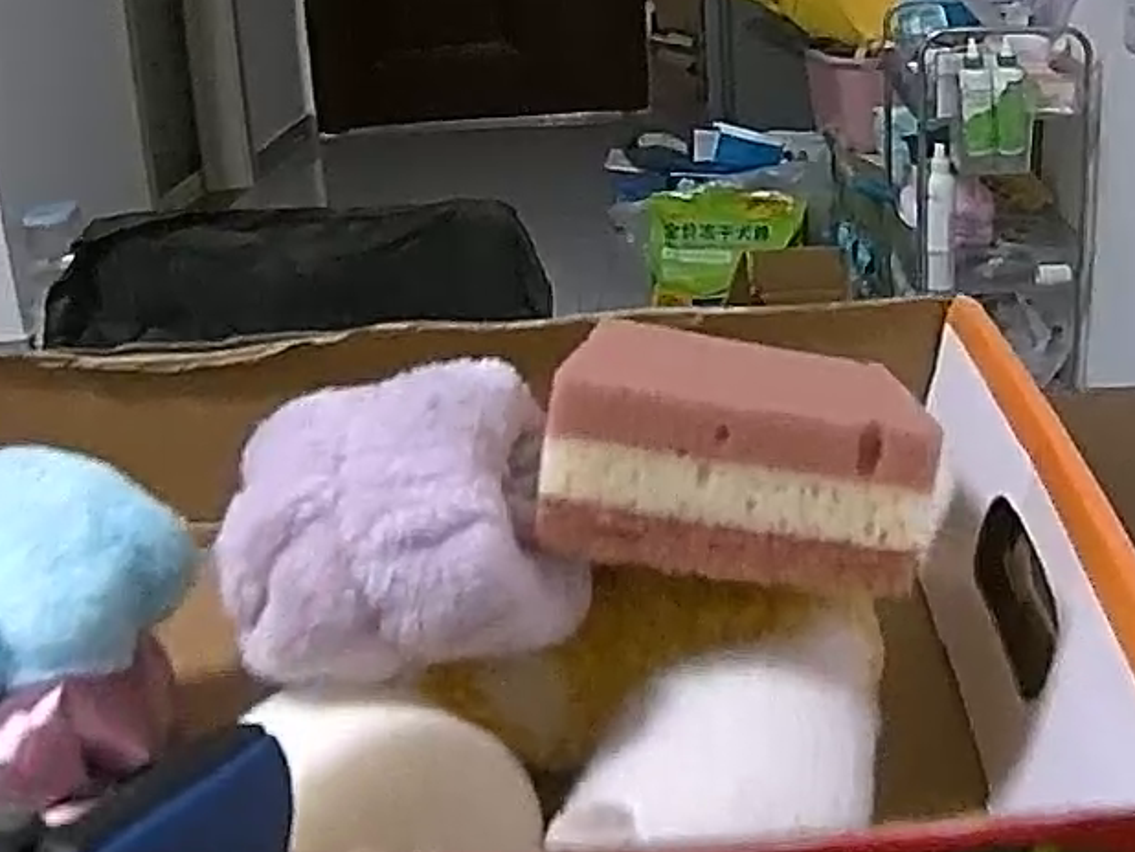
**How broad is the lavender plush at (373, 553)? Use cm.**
5.4 cm.

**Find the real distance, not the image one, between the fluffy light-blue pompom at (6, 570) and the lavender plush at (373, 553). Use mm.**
90 mm.

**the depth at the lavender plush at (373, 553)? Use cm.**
21.8 cm.

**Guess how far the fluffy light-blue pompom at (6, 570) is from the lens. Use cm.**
24.3 cm.

